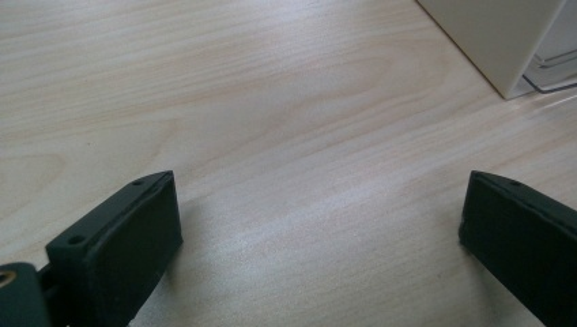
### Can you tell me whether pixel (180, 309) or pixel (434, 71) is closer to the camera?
pixel (180, 309)

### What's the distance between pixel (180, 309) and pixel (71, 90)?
4.1 in

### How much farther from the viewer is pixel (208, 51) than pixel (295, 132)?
0.8 in

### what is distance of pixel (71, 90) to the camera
4.9 in

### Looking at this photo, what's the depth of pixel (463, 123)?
4.6 in

